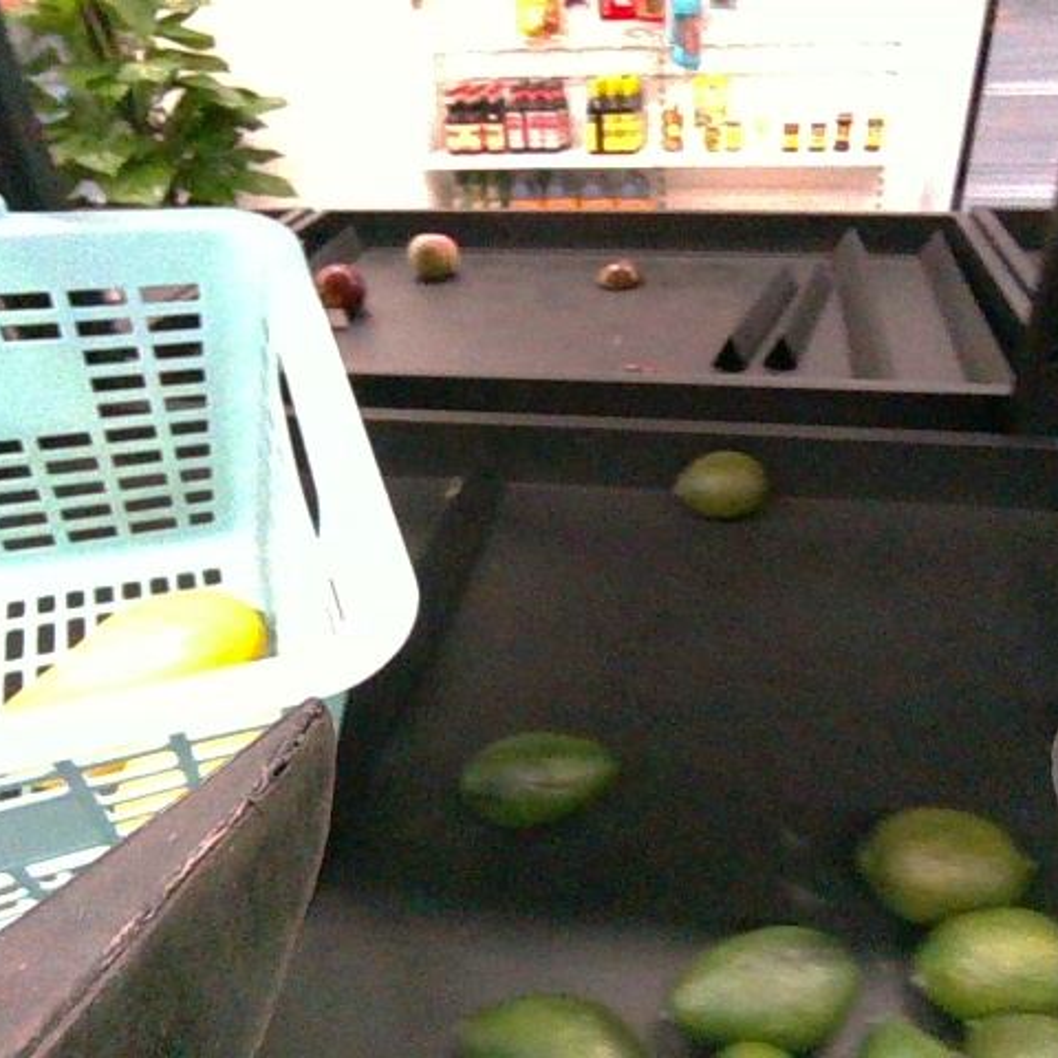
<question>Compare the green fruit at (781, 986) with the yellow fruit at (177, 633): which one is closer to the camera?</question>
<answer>It's the yellow fruit.</answer>
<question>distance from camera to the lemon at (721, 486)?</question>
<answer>The depth is 87.6 centimeters.</answer>
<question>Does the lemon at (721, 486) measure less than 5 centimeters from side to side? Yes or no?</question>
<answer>No.</answer>
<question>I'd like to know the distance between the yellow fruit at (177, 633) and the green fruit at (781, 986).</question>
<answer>Best guess: 32.8 centimeters.</answer>
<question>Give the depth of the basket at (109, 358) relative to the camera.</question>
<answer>The basket at (109, 358) sits about 41.0 centimeters away.</answer>
